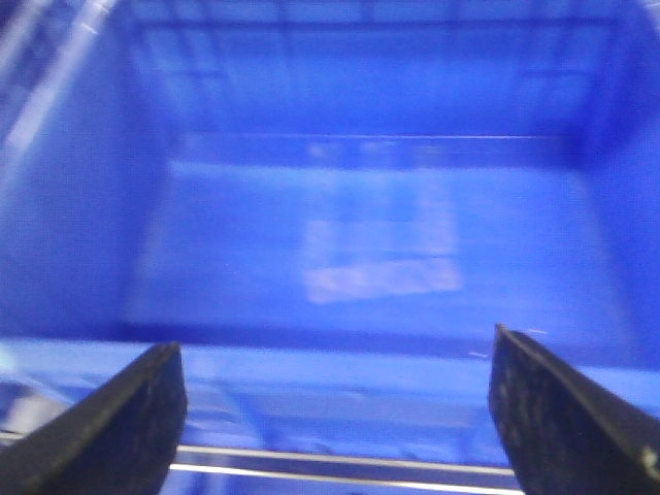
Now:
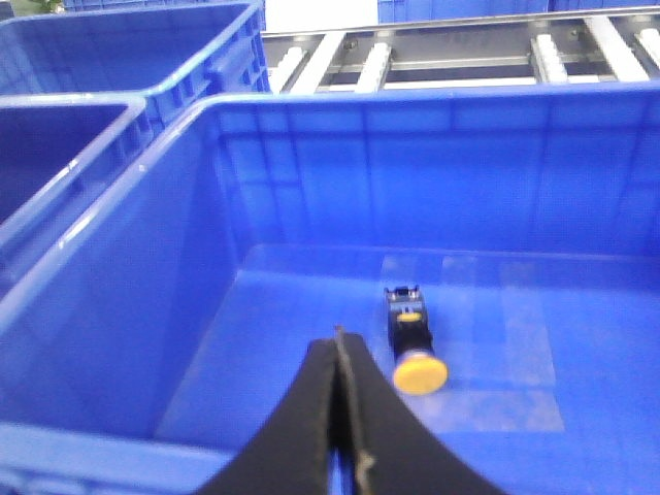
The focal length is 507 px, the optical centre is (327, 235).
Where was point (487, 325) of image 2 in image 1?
[399, 204]
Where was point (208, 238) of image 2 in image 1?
[137, 135]
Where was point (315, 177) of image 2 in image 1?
[238, 69]
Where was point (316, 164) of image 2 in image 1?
[238, 55]
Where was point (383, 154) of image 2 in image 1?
[303, 45]
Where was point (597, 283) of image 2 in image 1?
[493, 161]
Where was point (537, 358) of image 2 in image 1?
[439, 230]
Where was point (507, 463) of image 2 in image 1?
[410, 314]
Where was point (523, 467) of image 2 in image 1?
[422, 317]
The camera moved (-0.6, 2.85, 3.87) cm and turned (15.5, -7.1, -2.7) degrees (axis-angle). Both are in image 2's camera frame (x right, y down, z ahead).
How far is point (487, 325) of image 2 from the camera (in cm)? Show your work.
Match in image 1: (399, 204)
Lens distortion: small
Without the rotation = (399, 204) rotated by (-15.5, 7.1, 2.7) degrees = (465, 349)
Shift in y = 349 - 325 = 24 px
Pixels from centre = 349 - 235 = 114 px
Depth = (focal length * move down - pixels from centre * move ahead) / shift = (507 * 2.85 - 114 * 3.87) / 24 = (1444.95 - 441.18) / 24 = 1003.77 / 24 = 41.8 cm
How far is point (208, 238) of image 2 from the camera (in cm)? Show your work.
Match in image 1: (137, 135)
Lens distortion: small
Without the rotation = (137, 135) rotated by (-15.5, 7.1, 2.7) degrees = (210, 268)
Shift in y = 268 - 238 = 30 px
Pixels from centre = 268 - 235 = 33 px
Depth = (focal length * move down - pixels from centre * move ahead) / shift = (507 * 2.85 - 33 * 3.87) / 30 = (1444.95 - 127.71) / 30 = 1317.24 / 30 = 43.9 cm
